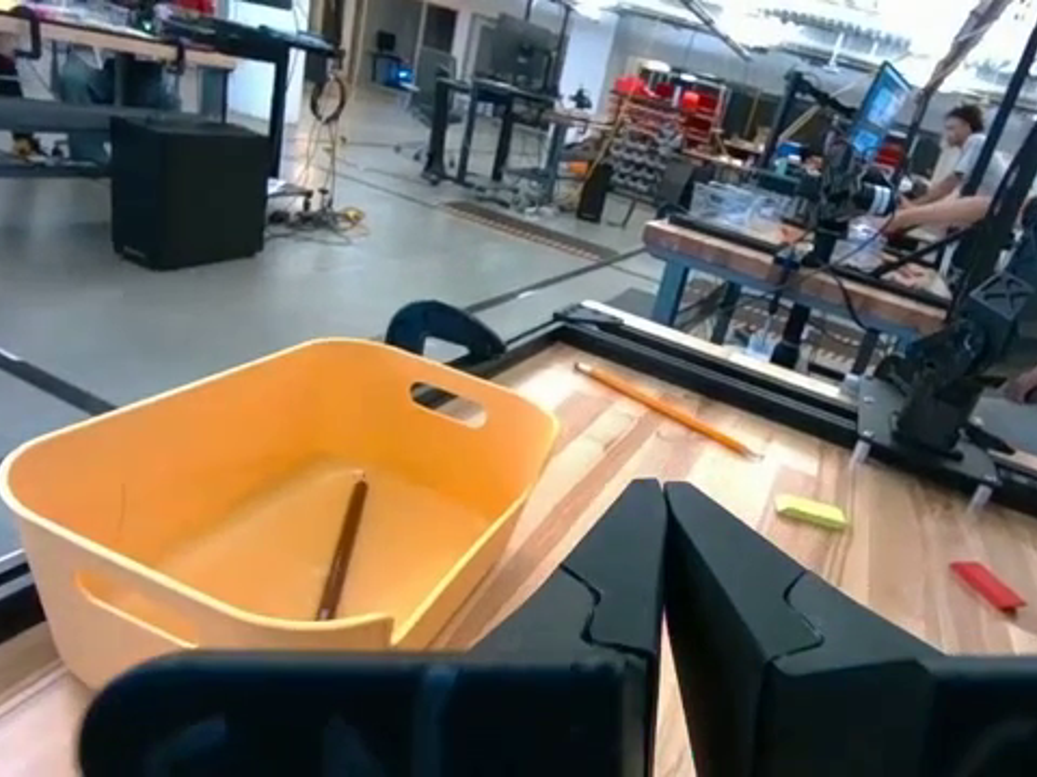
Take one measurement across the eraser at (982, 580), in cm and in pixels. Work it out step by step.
Actual size ≈ 4.4 cm
Opposite edges: (962, 562), (1015, 609)
Size in pixels = √((1015 - 962)² + (609 - 562)²) = 71 px
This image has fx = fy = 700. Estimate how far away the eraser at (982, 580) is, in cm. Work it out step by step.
Distance = focal length × actual size / size in pixels = 700 × 4.4 / 71 = 43.4 cm
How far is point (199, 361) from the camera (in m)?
2.247
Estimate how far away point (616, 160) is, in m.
5.129
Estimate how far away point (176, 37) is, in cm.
320.3
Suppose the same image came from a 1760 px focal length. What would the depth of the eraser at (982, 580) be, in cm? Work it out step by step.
Distance = focal length × actual size / size in pixels = 1760 × 4.4 / 71 = 109.1 cm
